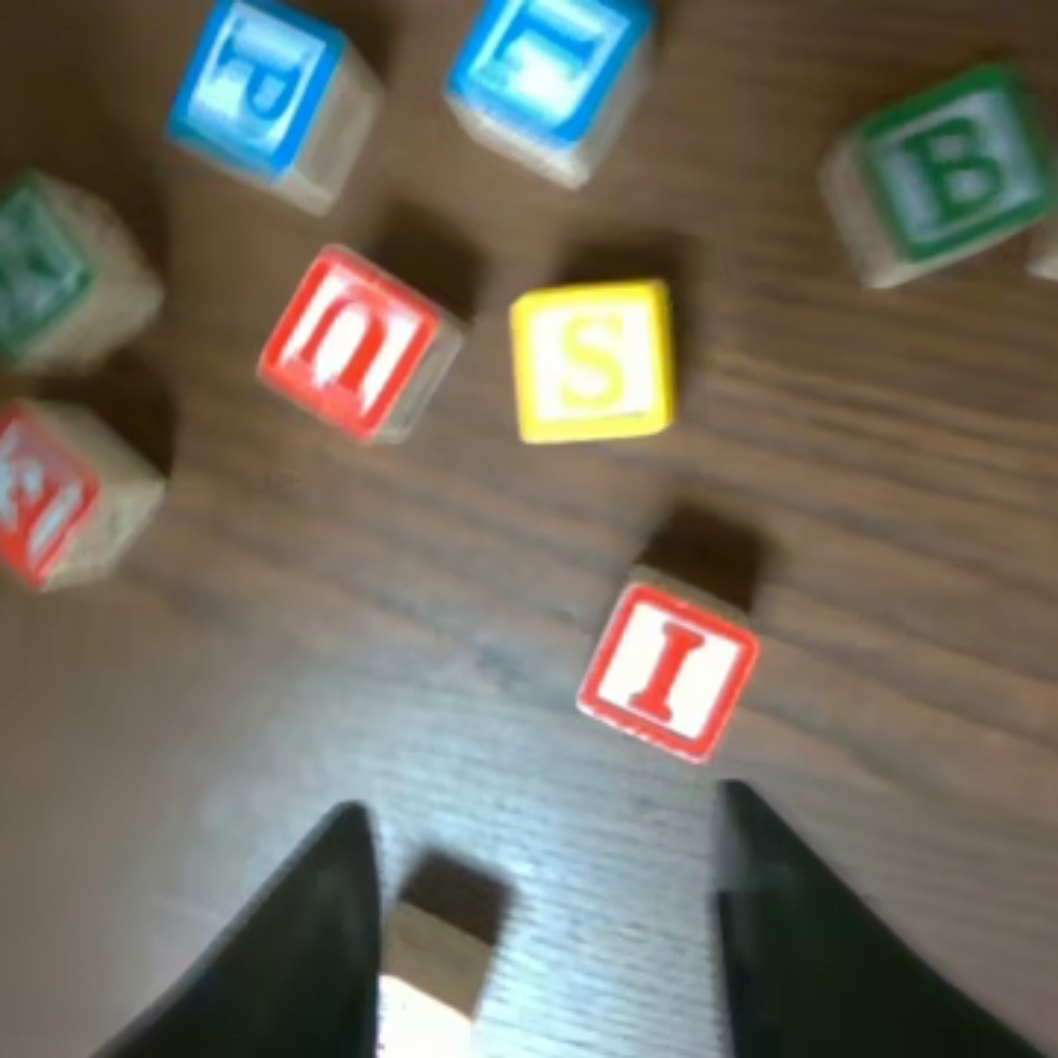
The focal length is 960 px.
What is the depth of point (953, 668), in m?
0.22
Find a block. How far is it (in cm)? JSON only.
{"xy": [936, 180], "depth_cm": 18.0}
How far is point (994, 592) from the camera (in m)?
0.21
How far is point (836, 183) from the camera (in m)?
0.20
